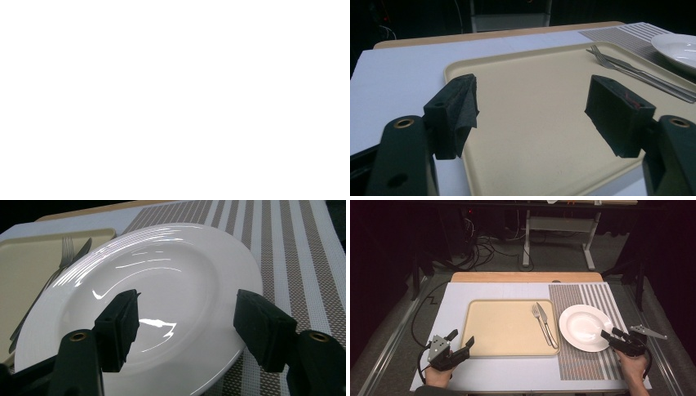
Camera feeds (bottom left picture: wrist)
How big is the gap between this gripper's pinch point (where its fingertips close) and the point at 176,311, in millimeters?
55

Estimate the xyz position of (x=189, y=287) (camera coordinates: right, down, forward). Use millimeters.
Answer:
(17, -10, 177)

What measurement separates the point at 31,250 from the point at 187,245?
14.85 inches

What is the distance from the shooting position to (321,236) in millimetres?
190

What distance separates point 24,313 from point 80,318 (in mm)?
117

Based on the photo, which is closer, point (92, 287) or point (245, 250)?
point (245, 250)

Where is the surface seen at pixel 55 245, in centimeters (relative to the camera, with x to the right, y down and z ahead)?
(-24.1, -10.9, 36.4)

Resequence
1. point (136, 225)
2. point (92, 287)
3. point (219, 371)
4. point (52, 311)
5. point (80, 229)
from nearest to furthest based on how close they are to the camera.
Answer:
point (219, 371) < point (52, 311) < point (92, 287) < point (136, 225) < point (80, 229)

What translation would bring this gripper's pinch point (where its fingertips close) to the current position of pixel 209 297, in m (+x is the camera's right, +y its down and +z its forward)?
(0.023, -0.007, 0.041)

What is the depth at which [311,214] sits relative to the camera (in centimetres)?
21.5

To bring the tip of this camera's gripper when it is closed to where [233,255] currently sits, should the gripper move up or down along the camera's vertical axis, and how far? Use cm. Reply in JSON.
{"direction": "up", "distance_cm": 4.4}

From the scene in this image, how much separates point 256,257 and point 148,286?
0.12 m

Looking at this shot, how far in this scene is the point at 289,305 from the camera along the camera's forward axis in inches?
5.83

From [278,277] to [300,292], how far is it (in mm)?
24

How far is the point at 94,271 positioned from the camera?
210mm

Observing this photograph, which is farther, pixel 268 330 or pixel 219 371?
pixel 219 371

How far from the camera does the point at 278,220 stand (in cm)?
22.6

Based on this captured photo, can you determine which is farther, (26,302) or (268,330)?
(26,302)

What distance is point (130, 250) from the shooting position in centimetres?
22.1

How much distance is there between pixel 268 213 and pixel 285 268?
4.34 inches

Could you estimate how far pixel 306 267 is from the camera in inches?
6.64

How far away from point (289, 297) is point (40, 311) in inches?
9.14

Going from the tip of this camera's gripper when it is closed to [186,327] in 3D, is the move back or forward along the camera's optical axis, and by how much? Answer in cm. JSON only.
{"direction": "forward", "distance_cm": 3.7}

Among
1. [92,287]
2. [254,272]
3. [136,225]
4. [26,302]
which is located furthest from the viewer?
[136,225]

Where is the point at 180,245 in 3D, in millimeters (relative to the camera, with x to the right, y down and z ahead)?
(9, -58, 199)

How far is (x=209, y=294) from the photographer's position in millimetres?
156

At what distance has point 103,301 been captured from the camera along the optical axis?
0.20 meters
